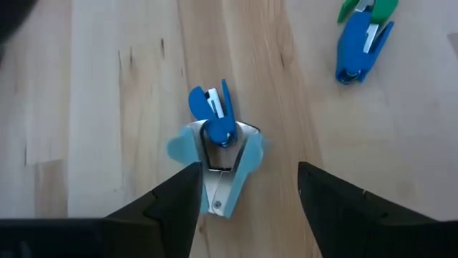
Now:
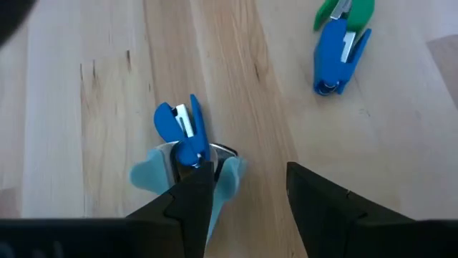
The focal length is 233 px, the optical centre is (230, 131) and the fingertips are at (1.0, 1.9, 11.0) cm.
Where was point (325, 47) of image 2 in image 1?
[348, 38]
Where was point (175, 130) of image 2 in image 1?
[207, 111]
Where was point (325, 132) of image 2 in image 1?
[345, 118]
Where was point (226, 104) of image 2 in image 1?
[252, 89]
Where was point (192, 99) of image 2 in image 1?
[223, 83]
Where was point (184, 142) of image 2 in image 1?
[214, 120]
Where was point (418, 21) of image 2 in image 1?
[442, 14]
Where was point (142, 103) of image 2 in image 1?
[175, 85]
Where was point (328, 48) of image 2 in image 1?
[352, 39]
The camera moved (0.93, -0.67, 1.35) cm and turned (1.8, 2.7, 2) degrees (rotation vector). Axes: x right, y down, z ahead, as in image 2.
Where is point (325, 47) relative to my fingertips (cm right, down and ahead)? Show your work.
In image 1: (348, 38)
Lens distortion: small
Without the rotation = (348, 38) rotated by (-1.8, -2.7, -2) degrees = (330, 45)
Shift in x = 330 - 325 = 5 px, too small to triangulate
Depth by eye ~ 12.4 cm
Right of the camera = (x - centre x) * depth / focal length = (325 - 230) * 12.4 / 233 = 5.1 cm
Down from the camera = (y - centre y) * depth / focal length = (47 - 131) * 12.4 / 233 = -4.5 cm
From the fingertips = (right, down, depth) - fingertips = (5.1, -4.5, 12.4) - (1.0, 1.9, 11.0) = (4.1, -6.4, 1.4) cm
Between the fingers? no
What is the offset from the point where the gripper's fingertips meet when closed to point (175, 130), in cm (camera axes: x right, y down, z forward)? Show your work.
In image 1: (207, 111)
Lens distortion: small
Without the rotation = (207, 111) rotated by (-1.8, -2.7, -2) degrees = (195, 119)
Shift in x = 195 - 175 = 20 px
Pixels from centre = 195 - 230 = -35 px
Depth = (focal length * move right - pixels from centre * move ahead) / shift = (233 * 0.93 - (-35) * 1.35) / 20 = (216.69 - (-47.25)) / 20 = 263.94 / 20 = 13.2 cm
Right of the camera = (x - centre x) * depth / focal length = (175 - 230) * 13.2 / 233 = -3.1 cm
Down from the camera = (y - centre y) * depth / focal length = (130 - 131) * 13.2 / 233 = -0.1 cm
From the fingertips = (right, down, depth) - fingertips = (-3.1, -0.1, 13.2) - (1.0, 1.9, 11.0) = (-4.1, -2.0, 2.2) cm
Between the fingers? no
